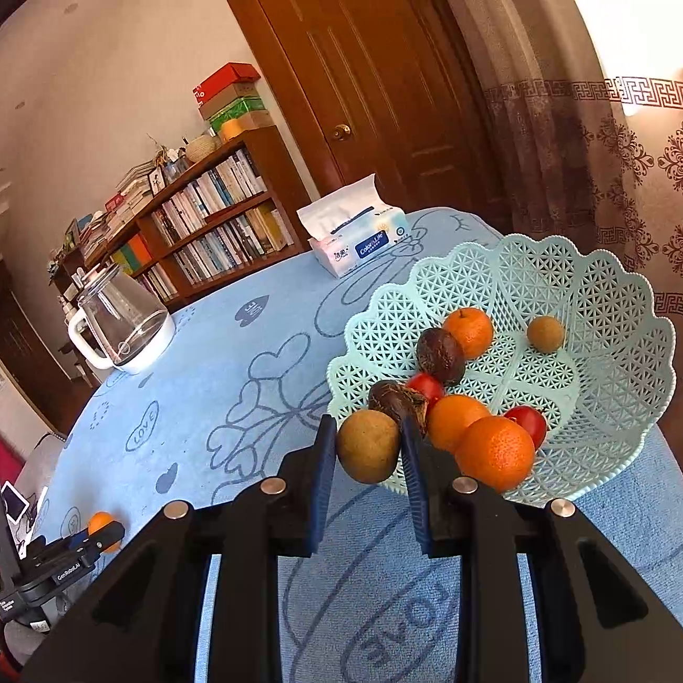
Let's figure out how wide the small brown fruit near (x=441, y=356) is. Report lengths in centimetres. Approx. 3.7 cm.
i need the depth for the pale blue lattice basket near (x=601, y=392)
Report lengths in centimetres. Approx. 16.1 cm.
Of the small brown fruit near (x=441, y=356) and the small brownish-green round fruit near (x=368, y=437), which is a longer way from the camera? The small brown fruit.
